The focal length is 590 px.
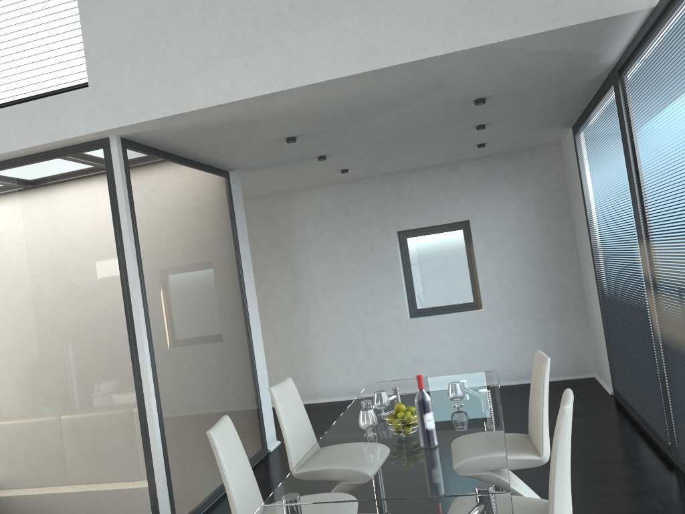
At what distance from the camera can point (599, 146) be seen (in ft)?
16.1

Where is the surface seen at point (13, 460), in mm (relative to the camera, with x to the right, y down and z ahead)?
(-2311, 1424, 4162)

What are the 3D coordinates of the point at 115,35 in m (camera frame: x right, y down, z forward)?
(-1.45, -1.41, 3.78)

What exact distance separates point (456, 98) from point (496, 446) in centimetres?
259

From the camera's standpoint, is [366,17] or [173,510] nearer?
[366,17]

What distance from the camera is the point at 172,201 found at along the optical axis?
4.57 meters

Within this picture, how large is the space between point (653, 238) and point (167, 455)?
3439mm

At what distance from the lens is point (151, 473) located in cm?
390

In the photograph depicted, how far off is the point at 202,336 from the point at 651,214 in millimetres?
3319

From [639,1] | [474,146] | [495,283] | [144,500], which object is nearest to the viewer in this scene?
[639,1]

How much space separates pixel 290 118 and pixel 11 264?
2.20 metres

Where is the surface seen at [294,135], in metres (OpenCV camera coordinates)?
(-0.38, -0.95, 4.65)

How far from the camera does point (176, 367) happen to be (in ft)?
14.0

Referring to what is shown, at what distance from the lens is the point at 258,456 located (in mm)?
5399

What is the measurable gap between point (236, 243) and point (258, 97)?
2.26 metres

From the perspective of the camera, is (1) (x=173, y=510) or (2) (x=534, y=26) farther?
(1) (x=173, y=510)

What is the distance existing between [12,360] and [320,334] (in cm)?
394

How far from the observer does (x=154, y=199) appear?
4.32 meters

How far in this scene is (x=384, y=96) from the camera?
3938mm

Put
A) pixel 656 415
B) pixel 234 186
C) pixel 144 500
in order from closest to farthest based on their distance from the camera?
pixel 144 500 < pixel 656 415 < pixel 234 186

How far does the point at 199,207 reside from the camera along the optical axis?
4.99 m

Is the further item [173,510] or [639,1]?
[173,510]

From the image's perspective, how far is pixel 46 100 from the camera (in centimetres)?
390
